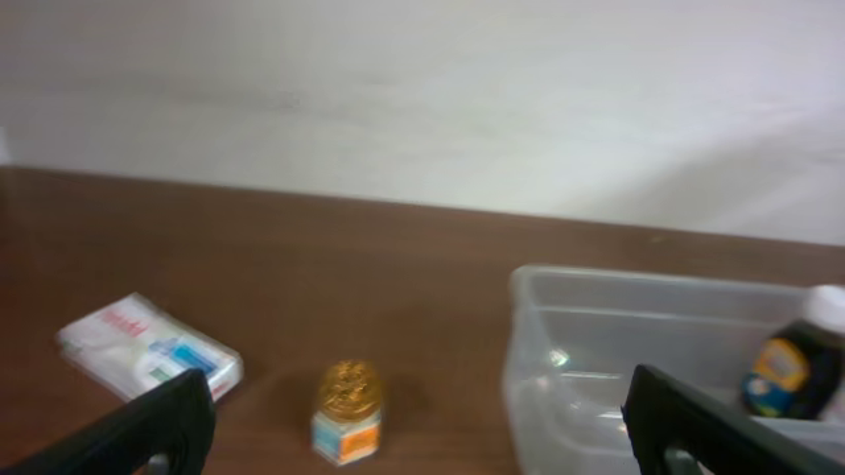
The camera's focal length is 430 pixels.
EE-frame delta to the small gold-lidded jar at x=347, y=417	43 mm left; 126 mm down; 103 mm forward
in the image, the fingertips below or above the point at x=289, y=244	below
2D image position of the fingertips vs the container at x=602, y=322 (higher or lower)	lower
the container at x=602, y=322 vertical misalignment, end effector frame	133 mm down
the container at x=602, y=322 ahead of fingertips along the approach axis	199 mm
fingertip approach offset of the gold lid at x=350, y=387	118 mm
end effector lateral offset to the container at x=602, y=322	139 mm right
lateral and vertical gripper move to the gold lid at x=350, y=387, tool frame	43 mm left; 118 mm down
